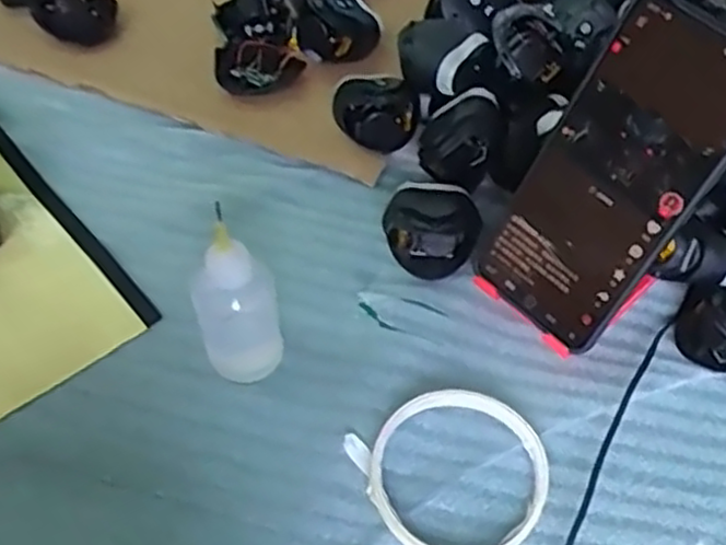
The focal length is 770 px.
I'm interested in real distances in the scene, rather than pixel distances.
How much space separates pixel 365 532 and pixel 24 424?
0.177 meters

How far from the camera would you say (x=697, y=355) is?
1.349 ft

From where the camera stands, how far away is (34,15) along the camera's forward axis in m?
0.605

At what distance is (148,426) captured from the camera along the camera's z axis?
38.8cm

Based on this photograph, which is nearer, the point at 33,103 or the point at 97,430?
the point at 97,430

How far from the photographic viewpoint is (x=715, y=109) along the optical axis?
0.333 meters

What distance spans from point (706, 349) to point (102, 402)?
12.56 inches

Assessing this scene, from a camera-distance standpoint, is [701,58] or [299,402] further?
[299,402]

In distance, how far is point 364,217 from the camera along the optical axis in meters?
0.474

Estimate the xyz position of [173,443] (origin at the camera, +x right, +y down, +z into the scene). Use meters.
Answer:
(-0.093, 0.085, 0.384)

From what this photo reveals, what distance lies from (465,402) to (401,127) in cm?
19.3

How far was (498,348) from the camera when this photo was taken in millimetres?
420

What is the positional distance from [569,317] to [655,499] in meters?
0.099

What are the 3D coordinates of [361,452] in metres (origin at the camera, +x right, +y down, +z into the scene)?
(-0.001, 0.088, 0.376)

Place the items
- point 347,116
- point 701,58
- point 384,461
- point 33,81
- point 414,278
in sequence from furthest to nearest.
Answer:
point 33,81 → point 347,116 → point 414,278 → point 384,461 → point 701,58

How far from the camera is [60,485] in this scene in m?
0.376

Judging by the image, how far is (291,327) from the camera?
0.420m

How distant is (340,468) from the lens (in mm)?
372

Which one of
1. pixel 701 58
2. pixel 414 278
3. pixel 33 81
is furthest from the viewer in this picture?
pixel 33 81

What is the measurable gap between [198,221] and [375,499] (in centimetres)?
20.4

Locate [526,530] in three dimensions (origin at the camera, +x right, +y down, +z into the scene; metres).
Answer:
(0.077, 0.121, 0.354)

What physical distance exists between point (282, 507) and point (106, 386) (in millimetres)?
111
